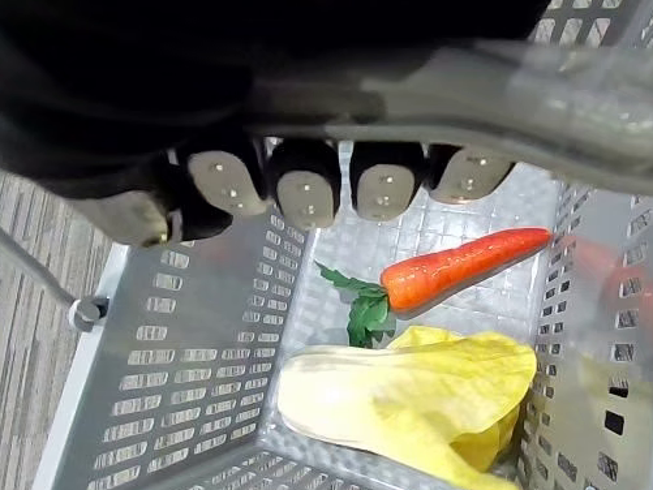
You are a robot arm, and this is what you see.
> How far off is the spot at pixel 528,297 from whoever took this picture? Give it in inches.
11.5 in
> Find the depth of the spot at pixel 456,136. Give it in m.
0.065 m
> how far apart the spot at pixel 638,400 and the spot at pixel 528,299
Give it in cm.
17.7 cm
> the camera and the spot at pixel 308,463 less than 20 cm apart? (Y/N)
N
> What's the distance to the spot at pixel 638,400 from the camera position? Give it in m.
0.121 m
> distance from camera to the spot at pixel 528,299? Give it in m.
0.290 m
